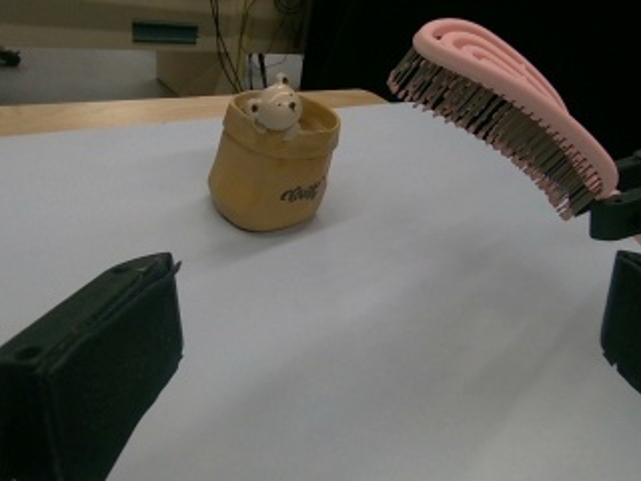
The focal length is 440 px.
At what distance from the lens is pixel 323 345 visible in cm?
24.3

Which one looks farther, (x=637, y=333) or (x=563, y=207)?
(x=563, y=207)

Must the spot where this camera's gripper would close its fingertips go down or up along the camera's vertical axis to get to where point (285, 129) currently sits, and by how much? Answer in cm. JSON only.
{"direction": "up", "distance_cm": 7.4}

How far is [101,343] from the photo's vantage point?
0.066 meters

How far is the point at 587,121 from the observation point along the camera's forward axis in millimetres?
1065

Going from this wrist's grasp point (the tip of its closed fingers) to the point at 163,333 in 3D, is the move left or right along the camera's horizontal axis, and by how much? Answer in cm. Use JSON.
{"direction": "left", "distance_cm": 4.6}

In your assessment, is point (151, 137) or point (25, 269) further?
point (151, 137)

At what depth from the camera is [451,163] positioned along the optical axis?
0.497 m

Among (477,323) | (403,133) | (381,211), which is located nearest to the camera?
(477,323)

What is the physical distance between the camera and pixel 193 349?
0.729 feet

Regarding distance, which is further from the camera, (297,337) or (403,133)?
(403,133)

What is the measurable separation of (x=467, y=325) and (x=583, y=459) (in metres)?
0.096

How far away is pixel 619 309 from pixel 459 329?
0.205 m

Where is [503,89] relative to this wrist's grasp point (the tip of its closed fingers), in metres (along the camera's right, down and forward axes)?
(0.060, -0.070, 0.063)

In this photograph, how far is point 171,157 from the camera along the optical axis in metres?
0.362

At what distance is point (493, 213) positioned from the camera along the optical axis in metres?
0.421

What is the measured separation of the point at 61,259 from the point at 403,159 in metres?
0.342

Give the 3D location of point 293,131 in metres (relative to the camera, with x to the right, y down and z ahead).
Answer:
(-0.016, -0.066, 0.266)

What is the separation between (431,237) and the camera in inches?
14.20

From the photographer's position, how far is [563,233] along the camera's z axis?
1.384 feet

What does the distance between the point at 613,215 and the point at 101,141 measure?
360mm

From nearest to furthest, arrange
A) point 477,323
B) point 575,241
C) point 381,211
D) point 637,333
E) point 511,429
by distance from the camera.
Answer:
1. point 637,333
2. point 511,429
3. point 477,323
4. point 381,211
5. point 575,241

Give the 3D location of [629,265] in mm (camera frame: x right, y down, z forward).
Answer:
(59, 5, 79)

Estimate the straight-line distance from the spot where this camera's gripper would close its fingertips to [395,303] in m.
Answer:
0.178

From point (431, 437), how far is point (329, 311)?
91 mm

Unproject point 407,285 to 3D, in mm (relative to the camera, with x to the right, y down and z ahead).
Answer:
(61, 32, 302)

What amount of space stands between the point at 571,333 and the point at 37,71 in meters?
2.106
